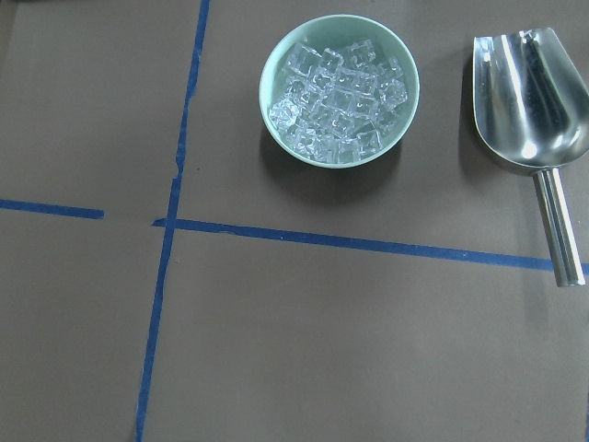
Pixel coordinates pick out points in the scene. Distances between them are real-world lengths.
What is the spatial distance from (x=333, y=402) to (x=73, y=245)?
302 mm

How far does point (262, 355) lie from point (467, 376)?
0.612ft

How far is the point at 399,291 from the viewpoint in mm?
396

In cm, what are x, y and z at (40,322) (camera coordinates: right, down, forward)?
(-25.9, 10.5, 43.1)

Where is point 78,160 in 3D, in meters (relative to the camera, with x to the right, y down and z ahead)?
(-0.227, -0.062, 0.445)

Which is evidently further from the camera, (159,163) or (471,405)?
(159,163)

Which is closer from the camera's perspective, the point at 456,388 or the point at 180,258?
the point at 456,388

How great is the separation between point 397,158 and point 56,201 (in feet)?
1.151

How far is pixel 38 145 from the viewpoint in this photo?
17.80 inches

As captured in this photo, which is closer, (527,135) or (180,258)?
(527,135)

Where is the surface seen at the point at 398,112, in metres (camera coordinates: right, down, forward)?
(0.089, -0.092, 0.366)

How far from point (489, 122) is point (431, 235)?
11.3 centimetres

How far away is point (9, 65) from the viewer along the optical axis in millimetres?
466

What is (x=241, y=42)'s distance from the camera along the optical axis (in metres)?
0.440

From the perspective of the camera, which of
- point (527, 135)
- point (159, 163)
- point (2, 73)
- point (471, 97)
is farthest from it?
point (2, 73)

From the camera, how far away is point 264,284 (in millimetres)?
411

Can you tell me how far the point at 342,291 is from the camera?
0.402m

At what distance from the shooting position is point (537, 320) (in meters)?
0.380

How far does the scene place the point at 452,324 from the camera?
38.8 centimetres

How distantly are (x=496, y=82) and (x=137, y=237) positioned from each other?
375 mm

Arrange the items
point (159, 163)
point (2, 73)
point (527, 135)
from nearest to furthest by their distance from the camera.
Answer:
point (527, 135), point (159, 163), point (2, 73)

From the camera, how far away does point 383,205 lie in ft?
1.334

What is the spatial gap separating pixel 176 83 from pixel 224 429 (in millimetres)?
347
